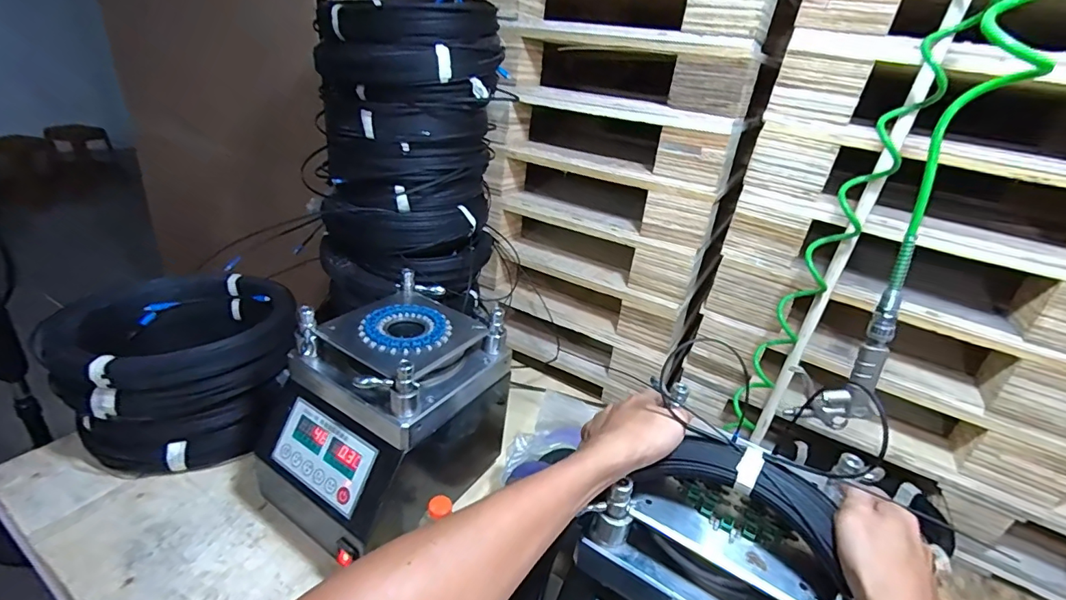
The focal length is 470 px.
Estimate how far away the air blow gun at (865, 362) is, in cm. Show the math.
Opposite edges: (898, 290), (793, 417)
True size: about 18.4 cm
Size in the image = sqrt((898 - 793)^2 + (417 - 290)^2) = 165 px
Depth = focal length * true size / size in the image = 470 * 18.4 / 165 = 52.4 cm
